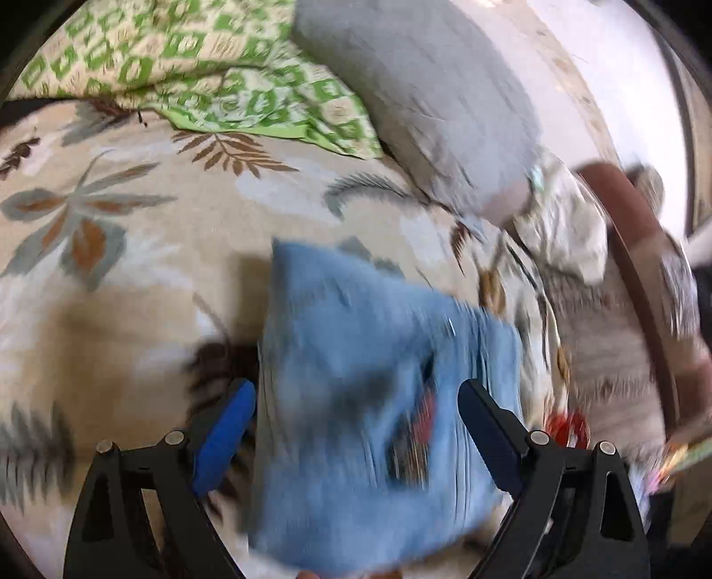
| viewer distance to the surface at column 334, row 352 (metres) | 0.13 |
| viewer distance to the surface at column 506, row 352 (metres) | 0.20 |
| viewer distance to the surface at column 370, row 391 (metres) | 0.13 |
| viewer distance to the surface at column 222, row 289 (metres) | 0.18 |
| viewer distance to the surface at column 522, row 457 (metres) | 0.06 |
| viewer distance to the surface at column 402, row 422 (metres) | 0.13 |
